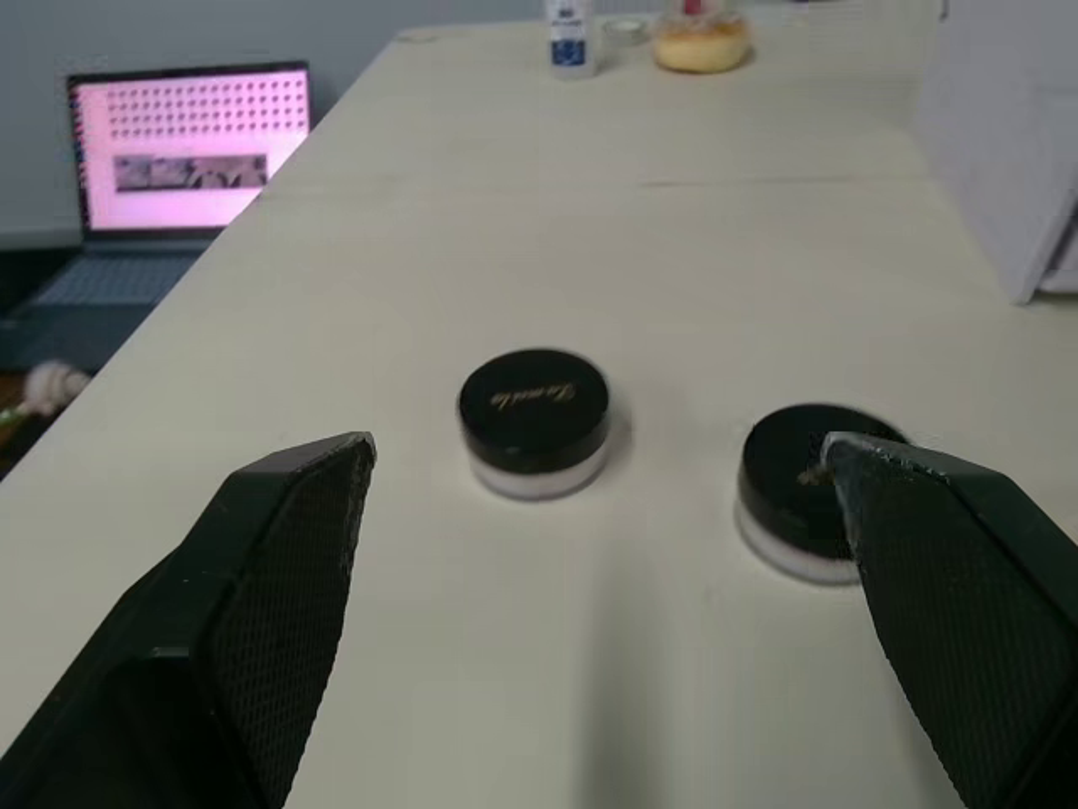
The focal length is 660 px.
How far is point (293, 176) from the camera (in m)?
0.455
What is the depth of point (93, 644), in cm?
5.7
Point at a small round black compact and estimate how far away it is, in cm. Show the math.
Location: (533, 408)
Edge pixels: (462, 424), (608, 424)
Span in pixels = 608 - 462 = 146 px
Actual span ≈ 4.8 cm
Depth = focal length · actual span / span in pixels = 660 · 4.8 / 146 = 21.7 cm
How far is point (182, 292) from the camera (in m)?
0.349
